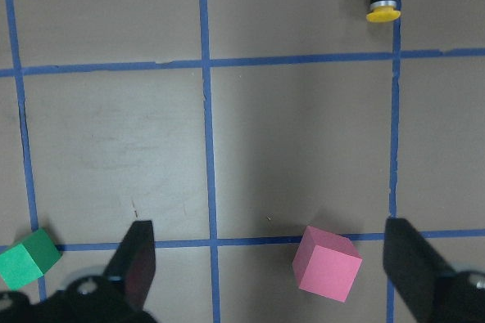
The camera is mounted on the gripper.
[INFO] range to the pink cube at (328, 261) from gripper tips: 32.6cm.
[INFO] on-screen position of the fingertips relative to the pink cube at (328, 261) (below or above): Above.
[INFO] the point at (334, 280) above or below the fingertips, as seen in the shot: Below.
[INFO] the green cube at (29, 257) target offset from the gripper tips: 27.9cm to the left, then 17.8cm down, then 27.8cm forward.
